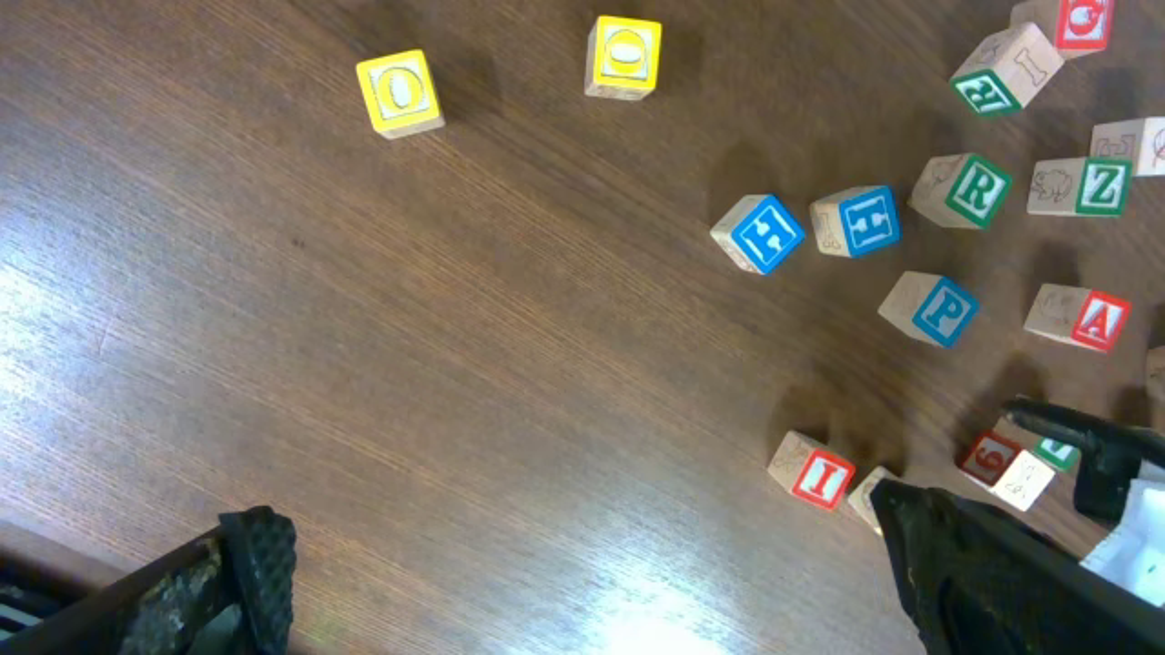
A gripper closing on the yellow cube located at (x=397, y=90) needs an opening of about 0.030m.
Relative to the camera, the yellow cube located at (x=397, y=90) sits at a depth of 0.263m.
